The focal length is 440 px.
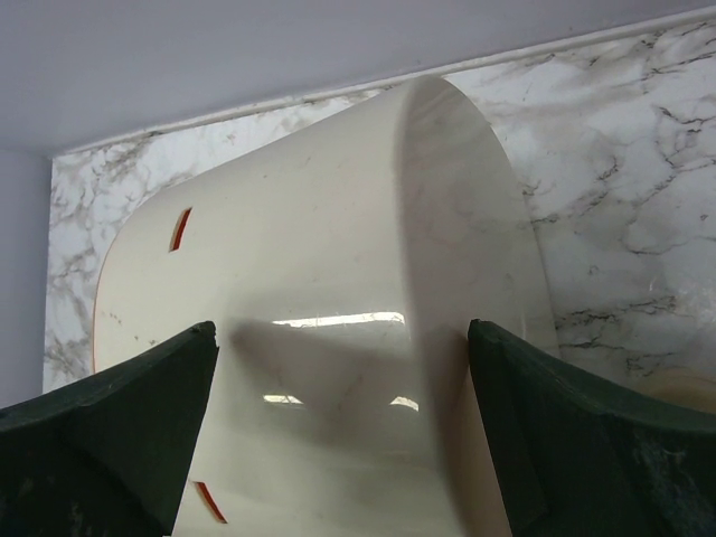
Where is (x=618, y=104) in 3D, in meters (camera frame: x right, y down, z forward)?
(0.184, -0.120, 0.311)

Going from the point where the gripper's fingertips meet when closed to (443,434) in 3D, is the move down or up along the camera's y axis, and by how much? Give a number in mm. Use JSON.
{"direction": "down", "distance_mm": 23}

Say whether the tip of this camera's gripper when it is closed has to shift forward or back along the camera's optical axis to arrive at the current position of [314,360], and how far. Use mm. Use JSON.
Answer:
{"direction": "back", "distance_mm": 19}

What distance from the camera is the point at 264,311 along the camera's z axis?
141mm

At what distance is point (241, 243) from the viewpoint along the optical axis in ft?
0.504

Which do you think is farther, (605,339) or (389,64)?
(389,64)

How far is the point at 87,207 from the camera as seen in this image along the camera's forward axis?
0.719m

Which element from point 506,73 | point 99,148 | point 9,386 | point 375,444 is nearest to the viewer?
point 375,444

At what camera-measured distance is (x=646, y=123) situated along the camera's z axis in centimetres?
30.2

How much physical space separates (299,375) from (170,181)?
0.545 meters

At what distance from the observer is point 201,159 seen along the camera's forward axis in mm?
562

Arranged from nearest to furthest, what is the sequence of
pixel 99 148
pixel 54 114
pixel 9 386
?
pixel 54 114
pixel 99 148
pixel 9 386

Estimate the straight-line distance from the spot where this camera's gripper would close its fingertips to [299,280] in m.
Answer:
0.026

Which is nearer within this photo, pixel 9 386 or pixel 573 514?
pixel 573 514

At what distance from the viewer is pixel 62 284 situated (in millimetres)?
763

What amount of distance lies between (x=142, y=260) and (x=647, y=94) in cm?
33.6

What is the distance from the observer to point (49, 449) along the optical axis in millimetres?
68

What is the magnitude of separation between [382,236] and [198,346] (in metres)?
0.063

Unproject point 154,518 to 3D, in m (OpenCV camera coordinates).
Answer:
(-0.049, 0.058, 0.102)

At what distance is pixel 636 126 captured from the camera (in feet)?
1.001

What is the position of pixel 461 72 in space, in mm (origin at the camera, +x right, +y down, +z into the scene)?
(86, -172, 376)

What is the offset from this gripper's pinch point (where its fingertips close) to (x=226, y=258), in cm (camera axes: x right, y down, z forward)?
(-4.2, -2.4, 0.7)

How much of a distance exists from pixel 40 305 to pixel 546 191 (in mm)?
920

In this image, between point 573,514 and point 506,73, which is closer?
point 573,514

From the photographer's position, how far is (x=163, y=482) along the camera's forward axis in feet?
0.350

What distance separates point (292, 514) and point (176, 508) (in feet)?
0.142

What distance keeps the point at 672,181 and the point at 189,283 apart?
310 millimetres
